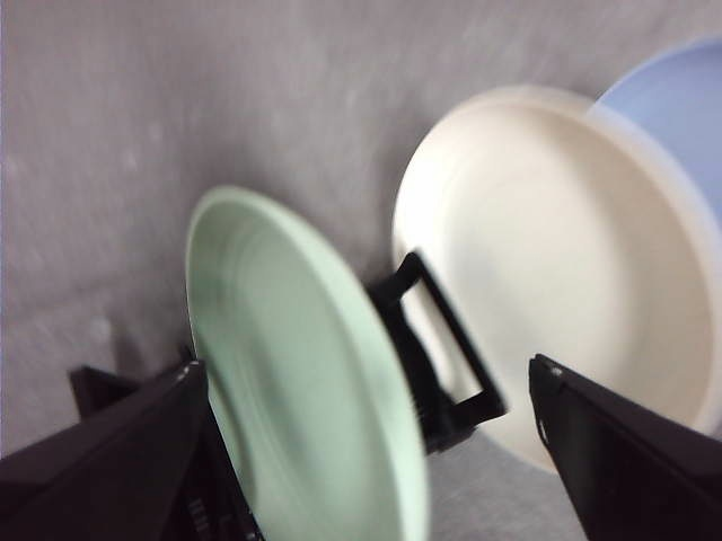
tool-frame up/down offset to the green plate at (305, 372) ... down by 2.2 inches
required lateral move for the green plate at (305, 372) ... left
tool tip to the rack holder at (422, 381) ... 8.2 inches
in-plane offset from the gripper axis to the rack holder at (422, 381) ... right by 1.4 inches, then down by 4.4 inches
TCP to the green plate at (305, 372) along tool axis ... 3.7 inches
